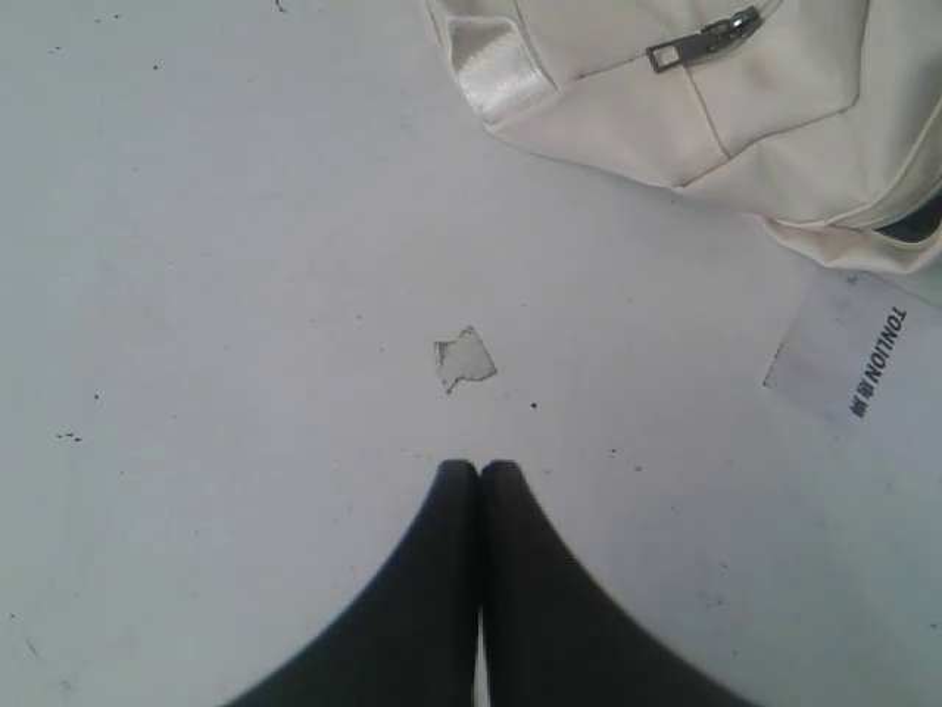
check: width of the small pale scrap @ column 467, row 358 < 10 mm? No
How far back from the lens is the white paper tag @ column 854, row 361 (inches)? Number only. 10.9
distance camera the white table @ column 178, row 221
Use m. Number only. 0.303
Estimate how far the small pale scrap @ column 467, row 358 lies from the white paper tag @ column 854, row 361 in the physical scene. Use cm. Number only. 14.6
